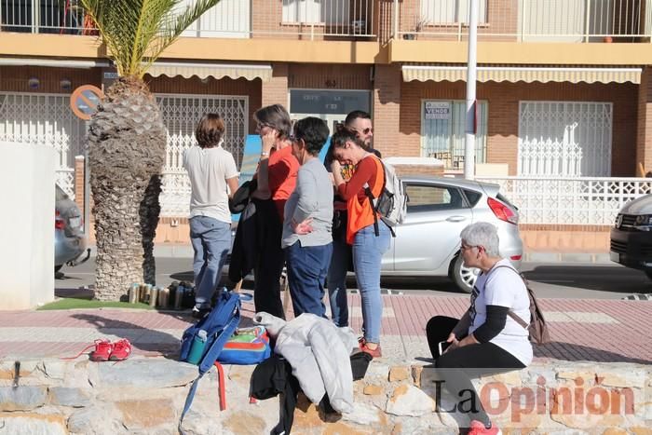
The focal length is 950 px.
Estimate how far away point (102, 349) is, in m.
6.094
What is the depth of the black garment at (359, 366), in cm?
593.8
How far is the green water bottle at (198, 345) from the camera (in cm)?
599.2
